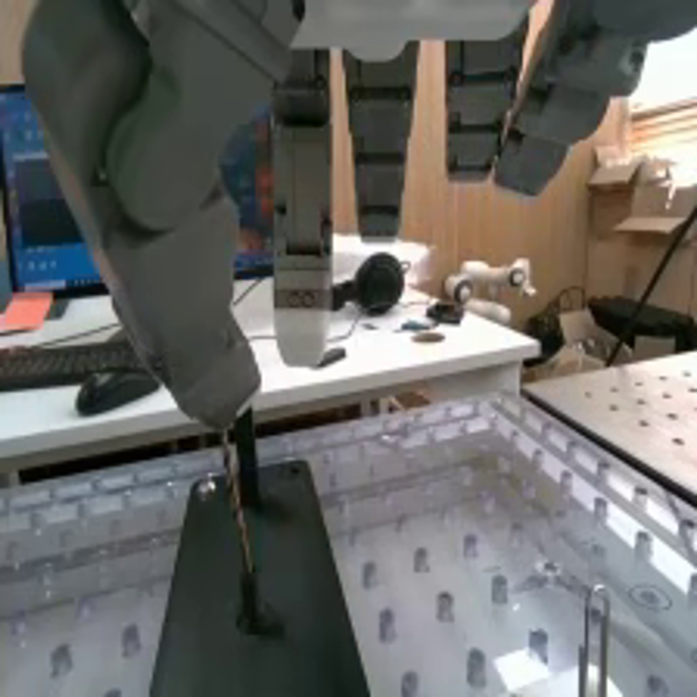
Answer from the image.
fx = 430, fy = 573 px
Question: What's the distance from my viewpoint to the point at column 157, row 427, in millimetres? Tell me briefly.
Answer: I'd say 565 millimeters.

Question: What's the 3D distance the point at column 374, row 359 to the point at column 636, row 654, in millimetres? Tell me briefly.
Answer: 541 millimeters

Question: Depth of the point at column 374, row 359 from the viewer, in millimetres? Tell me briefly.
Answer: 680 millimeters, roughly.

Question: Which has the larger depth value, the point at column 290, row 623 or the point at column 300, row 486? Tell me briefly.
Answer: Farther: the point at column 300, row 486

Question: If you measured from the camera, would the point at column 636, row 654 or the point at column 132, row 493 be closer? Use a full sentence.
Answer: It looks like the point at column 636, row 654 is nearer.

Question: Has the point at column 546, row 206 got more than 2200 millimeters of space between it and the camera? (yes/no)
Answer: yes

